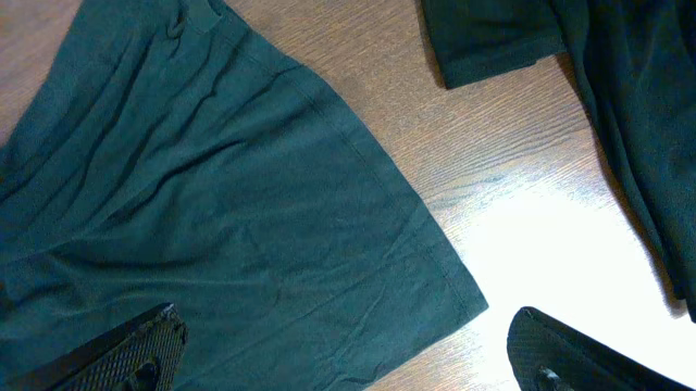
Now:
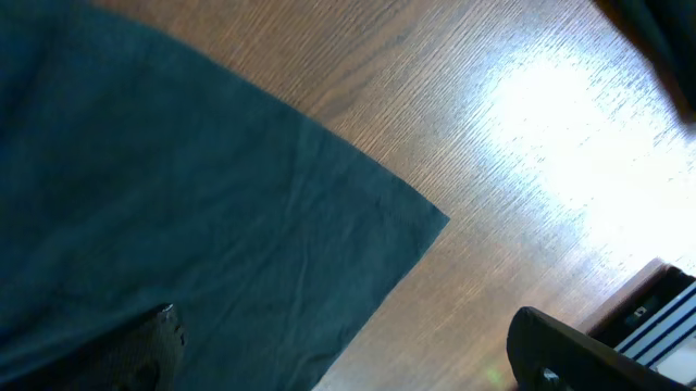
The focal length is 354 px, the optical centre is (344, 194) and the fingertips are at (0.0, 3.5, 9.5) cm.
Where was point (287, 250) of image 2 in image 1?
[372, 283]
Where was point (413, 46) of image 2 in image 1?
[501, 186]
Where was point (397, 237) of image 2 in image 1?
[448, 305]
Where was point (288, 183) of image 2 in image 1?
[395, 237]
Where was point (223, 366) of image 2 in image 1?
[282, 355]
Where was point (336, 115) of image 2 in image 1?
[440, 209]
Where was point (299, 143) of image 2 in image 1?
[412, 216]
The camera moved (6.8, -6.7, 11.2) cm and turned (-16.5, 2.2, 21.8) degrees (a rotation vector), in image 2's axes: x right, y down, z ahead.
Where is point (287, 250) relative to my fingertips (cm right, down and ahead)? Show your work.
In image 1: (372, 283)
Lens distortion: small
Without the rotation = (372, 283) rotated by (16.5, -2.2, -21.8) degrees = (369, 168)
Parallax in x = 369 - 287 = 82 px
Pixels from centre = 369 - 344 = 25 px
Depth = (focal length · move right - pixels from centre · move ahead) / parallax = (354 · 6.8 - 25 · 11.2) / 82 = (2407.2 - 280) / 82 = 2127.2 / 82 = 25.9 cm
Right of the camera = (x - centre x) · depth / focal length = (287 - 344) · 25.9 / 354 = -4.2 cm
Down from the camera = (y - centre y) · depth / focal length = (250 - 194) · 25.9 / 354 = 4.1 cm
Offset = (right, down, depth) - fingertips = (-4.2, 4.1, 25.9) - (0.0, 3.5, 9.5) = (-4.2, 0.6, 16.4) cm
Would closing now pinch that exact spot? no
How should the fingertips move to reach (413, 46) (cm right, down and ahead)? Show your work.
In image 1: (501, 186)
Lens distortion: small
Without the rotation = (501, 186) rotated by (16.5, -2.2, -21.8) degrees = (461, 24)
Parallax in x = 461 - 413 = 48 px
Pixels from centre = 461 - 344 = 117 px
Depth = (focal length · move right - pixels from centre · move ahead) / parallax = (354 · 6.8 - 117 · 11.2) / 48 = (2407.2 - 1310.4) / 48 = 1096.8 / 48 = 22.8 cm
Right of the camera = (x - centre x) · depth / focal length = (413 - 344) · 22.8 / 354 = 4.4 cm
Down from the camera = (y - centre y) · depth / focal length = (46 - 194) · 22.8 / 354 = -9.5 cm
Offset = (right, down, depth) - fingertips = (4.4, -9.5, 22.8) - (0.0, 3.5, 9.5) = (4.4, -13.0, 13.3) cm
Would closing now pinch that exact spot? no
